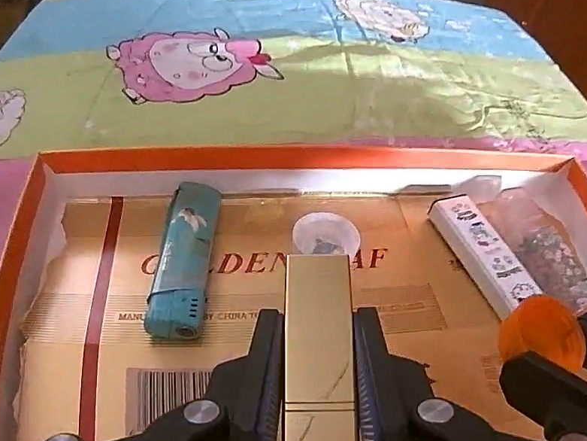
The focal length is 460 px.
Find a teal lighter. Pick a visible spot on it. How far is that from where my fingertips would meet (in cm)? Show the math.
Where the fingertips would meet: at (320, 324), depth ≈ 13.1 cm
Teal lighter: at (184, 272), depth ≈ 18.1 cm
Forward = object depth − fingertip depth = 18.1 − 13.1 = 5.0 cm
Right of the fingertips ≈ -5.5 cm
Down from the fingertips ≈ -0.7 cm
Distance = √(forward² + right² + down²) = √(5.0² + (-5.5)² + (-0.7)²) = 7.5 cm
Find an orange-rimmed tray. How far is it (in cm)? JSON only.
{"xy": [295, 157], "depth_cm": 22.3}
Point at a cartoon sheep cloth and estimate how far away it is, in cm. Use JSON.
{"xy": [280, 69], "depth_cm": 32.6}
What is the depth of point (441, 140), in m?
0.297
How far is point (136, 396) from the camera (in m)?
0.150
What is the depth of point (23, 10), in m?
1.285
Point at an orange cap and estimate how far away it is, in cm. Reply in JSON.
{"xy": [541, 340], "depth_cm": 13.0}
